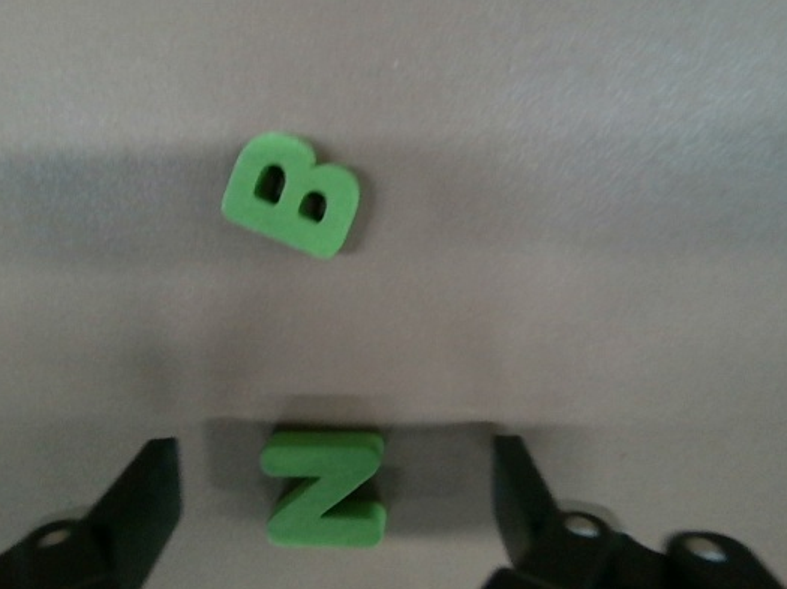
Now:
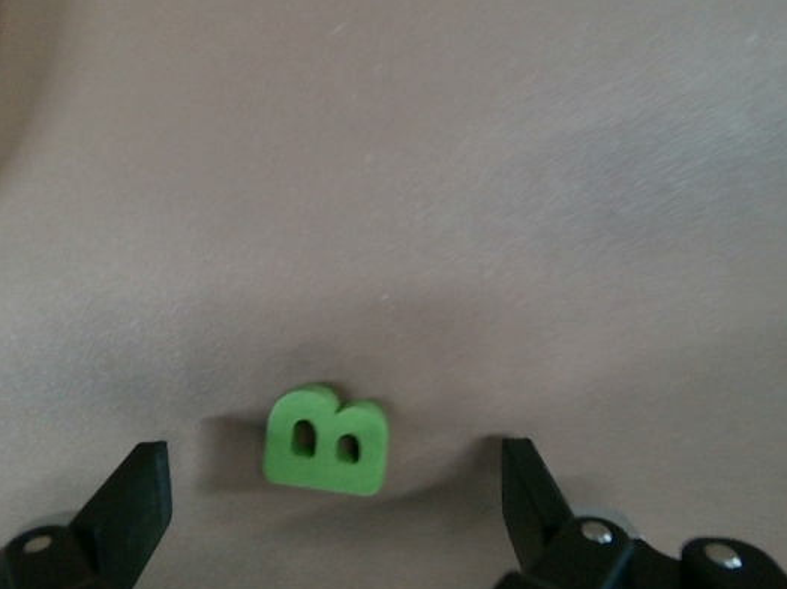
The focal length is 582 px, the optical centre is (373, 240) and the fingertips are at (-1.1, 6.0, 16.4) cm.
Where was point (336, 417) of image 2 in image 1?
[311, 171]
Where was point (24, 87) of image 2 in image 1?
out of view
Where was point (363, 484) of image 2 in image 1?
[320, 245]
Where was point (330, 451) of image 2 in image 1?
[295, 204]
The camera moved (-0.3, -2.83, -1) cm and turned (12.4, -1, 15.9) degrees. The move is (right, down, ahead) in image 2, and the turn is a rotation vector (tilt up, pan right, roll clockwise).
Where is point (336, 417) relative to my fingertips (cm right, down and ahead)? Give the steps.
In image 1: (311, 171)
Lens distortion: small
Without the rotation = (311, 171) rotated by (-12.4, 1, -15.9) degrees = (322, 314)
Parallax in y = 314 − 417 = -103 px
Pixels from centre = 314 − 240 = 74 px
Depth = (focal length × move down − pixels from centre × move ahead) ÷ parallax = (582 × (-2.83) − 74 × (-1)) ÷ (-103) = (-1647.06 − (-74)) ÷ (-103) = -1573.06 ÷ (-103) = 15.3 cm
Right of the camera = (x − centre x) × depth ÷ focal length = (336 − 373) × 15.3 ÷ 582 = -1.0 cm
Down from the camera = (y − centre y) × depth ÷ focal length = (417 − 240) × 15.3 ÷ 582 = 4.7 cm
From the fingertips = (right, down, depth) − fingertips = (-1.0, 4.7, 15.3) − (-1.1, 6.0, 16.4) = (0.1, -1.3, -1.1) cm
Between the fingers? maybe
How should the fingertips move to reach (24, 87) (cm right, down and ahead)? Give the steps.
In image 1: out of view, so can't triangulate
Depth ≈ 17.4 cm
Right of the camera ≈ -10.6 cm
Down from the camera ≈ -4.6 cm
From the fingertips = (right, down, depth) − fingertips = (-10.6, -4.6, 17.4) − (-1.1, 6.0, 16.4) = (-9.5, -10.6, 1.0) cm
Between the fingers? no
